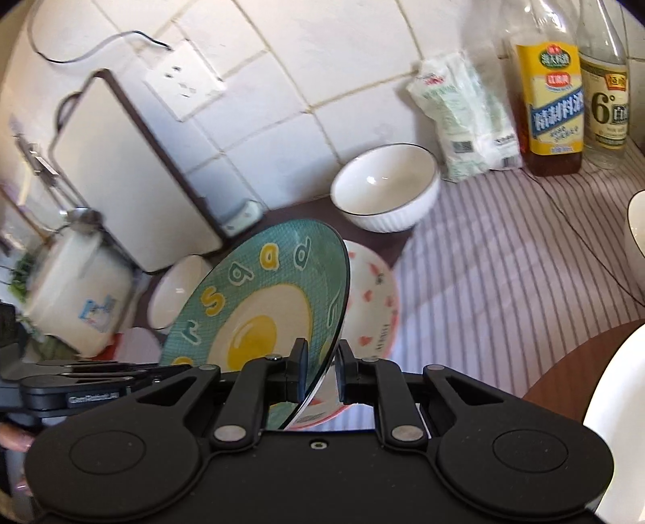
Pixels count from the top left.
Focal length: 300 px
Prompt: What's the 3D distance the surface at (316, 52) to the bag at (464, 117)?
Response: 17.6 cm

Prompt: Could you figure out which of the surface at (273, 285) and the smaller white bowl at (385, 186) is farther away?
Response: the smaller white bowl at (385, 186)

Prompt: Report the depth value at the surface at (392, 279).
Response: 24.8 cm

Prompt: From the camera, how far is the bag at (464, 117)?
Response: 25.7 cm

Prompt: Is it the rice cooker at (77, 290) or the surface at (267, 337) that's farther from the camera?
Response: the rice cooker at (77, 290)

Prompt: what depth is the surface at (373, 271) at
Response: 27.2 cm

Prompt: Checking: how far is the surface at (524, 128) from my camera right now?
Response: 24.4 cm

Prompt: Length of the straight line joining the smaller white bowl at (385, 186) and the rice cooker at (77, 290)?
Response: 57.9 cm

